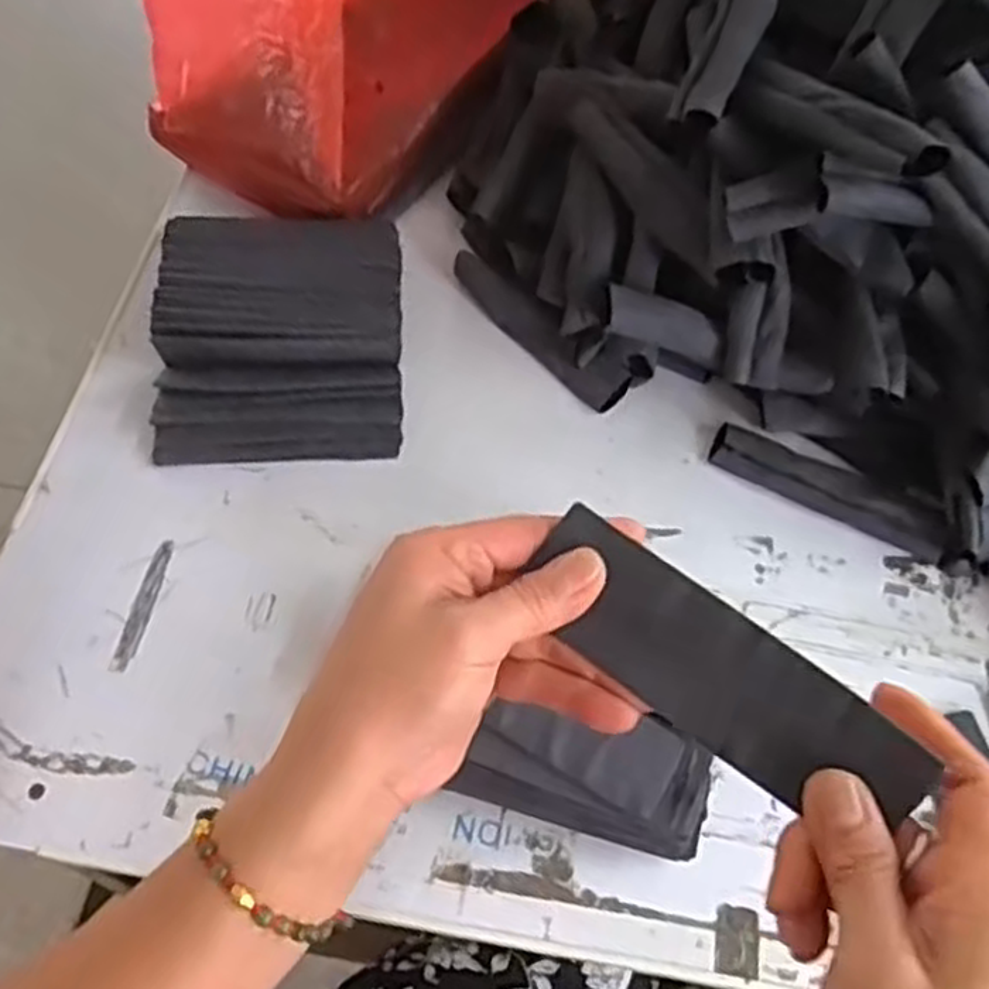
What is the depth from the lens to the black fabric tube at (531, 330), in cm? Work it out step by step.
Edges: (453, 266), (621, 398)
Real span across the view ~ 14.5 cm
Span in the image = sqrt((621 - 453)**2 + (398 - 266)**2) = 214 px
Focal length ~ 950 px
Distance from the camera = focal length * real span / span in the image = 950 * 14.5 / 214 = 64.4 cm
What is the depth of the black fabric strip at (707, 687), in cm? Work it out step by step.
Edges: (535, 551), (911, 811)
Real span across the view ~ 15.8 cm
Span in the image = sqrt((911 - 535)**2 + (811 - 551)**2) = 457 px
Distance from the camera = focal length * real span / span in the image = 950 * 15.8 / 457 = 32.8 cm
